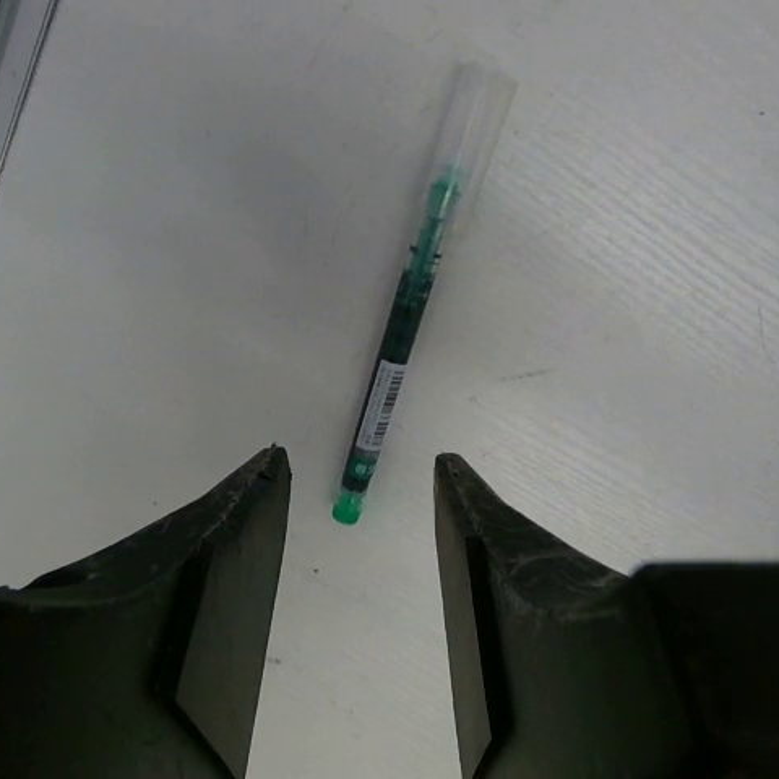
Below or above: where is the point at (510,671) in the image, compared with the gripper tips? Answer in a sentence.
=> The point at (510,671) appears below the gripper tips in the image.
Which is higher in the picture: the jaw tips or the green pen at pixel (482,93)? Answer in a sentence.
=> The green pen at pixel (482,93) is higher in the picture.
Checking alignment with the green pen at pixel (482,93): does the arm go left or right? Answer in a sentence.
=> The answer is right.
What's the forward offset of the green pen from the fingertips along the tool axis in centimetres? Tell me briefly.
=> About 8.9 centimeters.
